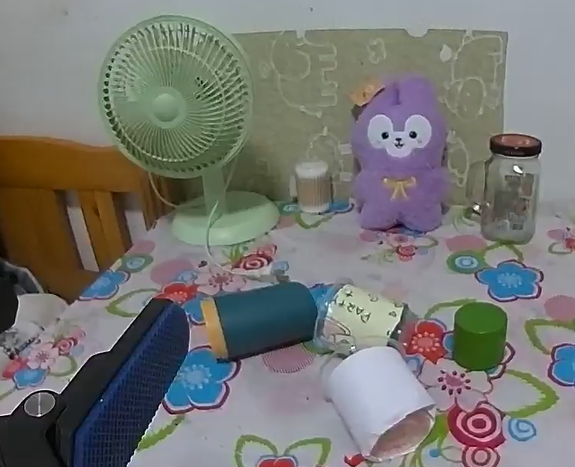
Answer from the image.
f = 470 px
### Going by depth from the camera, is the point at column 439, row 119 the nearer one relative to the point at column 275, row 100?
Yes.

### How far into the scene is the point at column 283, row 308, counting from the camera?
Approx. 0.447 m.

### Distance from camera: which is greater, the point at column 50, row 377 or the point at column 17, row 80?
The point at column 17, row 80.

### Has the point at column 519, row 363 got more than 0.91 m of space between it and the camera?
No.

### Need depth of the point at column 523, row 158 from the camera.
Approx. 0.538 m.

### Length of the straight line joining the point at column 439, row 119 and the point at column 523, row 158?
Approx. 0.146 m.

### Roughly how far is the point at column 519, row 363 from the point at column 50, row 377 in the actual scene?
Approx. 0.467 m.

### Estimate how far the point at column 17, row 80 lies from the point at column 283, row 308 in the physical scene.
Approx. 0.803 m.

